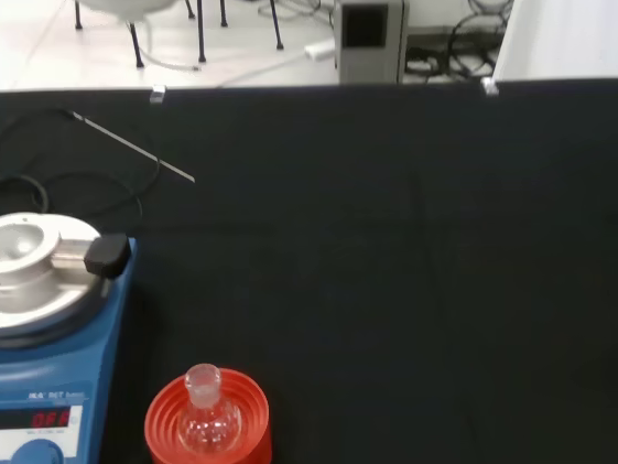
Based on the photo, the length of the flask is estimated at three inches.
The image puts the hotplate at a depth of nineteen inches.
The flask lies at roughly twenty inches from the camera.
Straight-line distance, the hotplate at pixel (x=21, y=455) to the flask at pixel (x=208, y=414): five inches.
